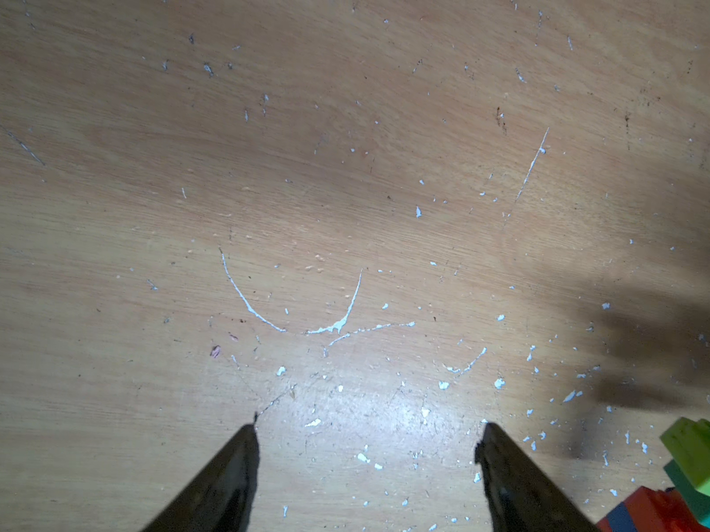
sensor-to-spot at pixel column 515, row 305 distance: 24.5 cm.
viewer distance to the spot at pixel column 481, row 317: 24.1 cm.
line length the spot at pixel column 560, row 220 to the spot at pixel column 174, row 448: 33.9 cm.
the spot at pixel column 560, row 220/the spot at pixel column 174, row 448 farther from lens: The spot at pixel column 560, row 220.
